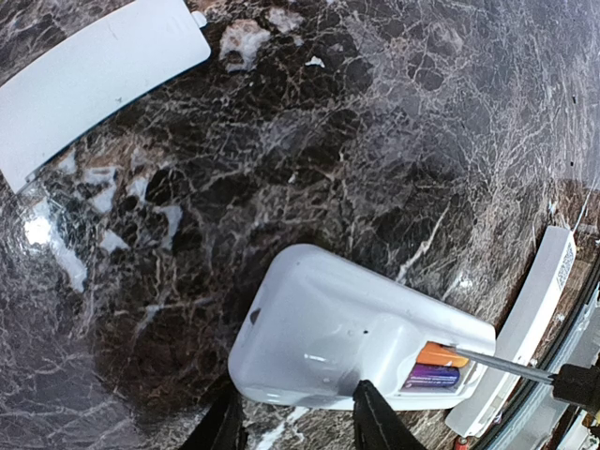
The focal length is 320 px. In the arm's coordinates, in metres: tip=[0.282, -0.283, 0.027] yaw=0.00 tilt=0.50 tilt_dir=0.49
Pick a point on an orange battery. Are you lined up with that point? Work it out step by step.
Orange battery: at (434, 355)
Where the gripper would land: (299, 396)
Offset right in the image ≈ 0.052 m
Offset up in the image ≈ 0.002 m
Image right, in the arm's axes = (cos(yaw), sin(yaw)) = (cos(0.00), sin(0.00)) = (1.000, 0.000)
Image up, in the arm's axes = (-sin(yaw), cos(yaw)) = (0.000, 1.000)
Move = offset right × image right + offset up × image up = 0.052 × (1.000, 0.000) + 0.002 × (0.000, 1.000) = (0.052, 0.002) m
Goal = tip + move = (0.282, -0.283) + (0.052, 0.002) = (0.334, -0.281) m
Length of the move = √(0.052² + 0.002²) = 0.052 m
Lined up (within 0.02 m)? 0.052 ≥ 0.02, so no
